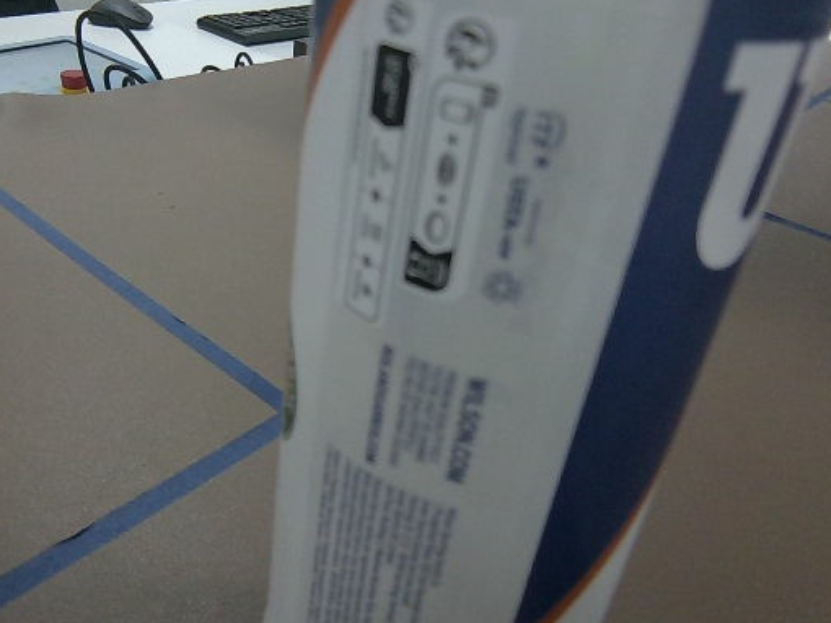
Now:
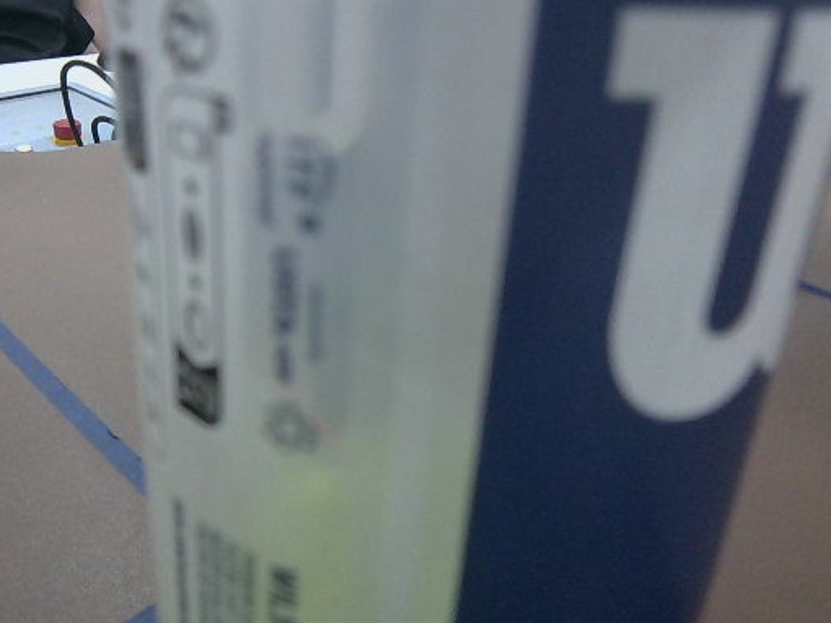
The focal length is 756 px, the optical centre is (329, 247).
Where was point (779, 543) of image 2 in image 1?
[732, 398]
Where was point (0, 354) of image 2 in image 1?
[69, 262]
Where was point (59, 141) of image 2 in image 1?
[67, 90]
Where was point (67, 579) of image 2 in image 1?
[163, 423]
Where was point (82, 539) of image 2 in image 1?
[169, 396]
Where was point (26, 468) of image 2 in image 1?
[112, 347]
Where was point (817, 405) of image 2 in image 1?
[766, 301]
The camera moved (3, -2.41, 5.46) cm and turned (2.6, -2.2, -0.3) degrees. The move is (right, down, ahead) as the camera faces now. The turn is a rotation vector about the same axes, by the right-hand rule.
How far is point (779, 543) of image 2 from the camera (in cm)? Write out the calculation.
In image 1: (732, 398)
Lens distortion: small
Without the rotation = (732, 398) rotated by (-2.6, 2.2, 0.3) degrees = (774, 440)
Shift in y = 440 - 543 = -103 px
Pixels from centre = 440 - 247 = 193 px
Depth = (focal length * move down - pixels from centre * move ahead) / shift = (756 * (-2.41) - 193 * 5.46) / (-103) = (-1821.96 - 1053.78) / (-103) = -2875.74 / (-103) = 27.9 cm
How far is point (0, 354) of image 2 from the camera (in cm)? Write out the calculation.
In image 1: (69, 262)
Lens distortion: small
Without the rotation = (69, 262) rotated by (-2.6, 2.2, 0.3) degrees = (100, 295)
Shift in x = 100 - 0 = 100 px
Pixels from centre = 100 - 329 = -229 px
Depth = (focal length * move right - pixels from centre * move ahead) / shift = (756 * 3 - (-229) * 5.46) / 100 = (2268 - (-1250.34)) / 100 = 3518.34 / 100 = 35.2 cm
